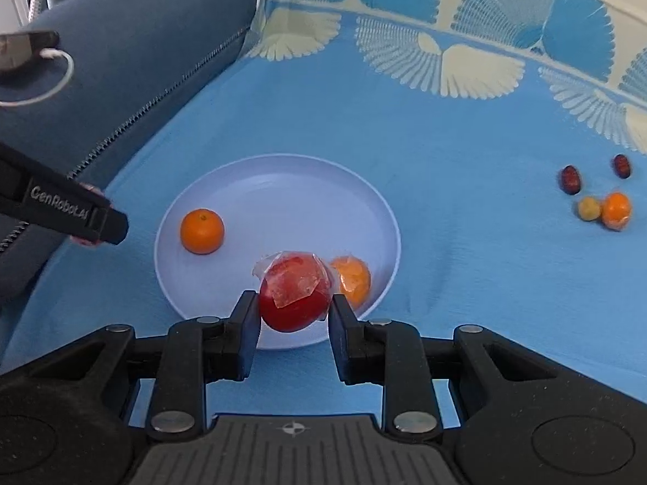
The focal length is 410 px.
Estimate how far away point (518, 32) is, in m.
0.538
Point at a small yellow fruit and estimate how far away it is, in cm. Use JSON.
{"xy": [587, 208], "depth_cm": 35.0}
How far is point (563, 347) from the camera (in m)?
0.265
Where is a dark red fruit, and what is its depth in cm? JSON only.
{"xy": [572, 183], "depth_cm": 37.5}
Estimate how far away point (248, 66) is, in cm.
58.0
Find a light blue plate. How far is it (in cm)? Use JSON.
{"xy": [275, 203], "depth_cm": 38.2}
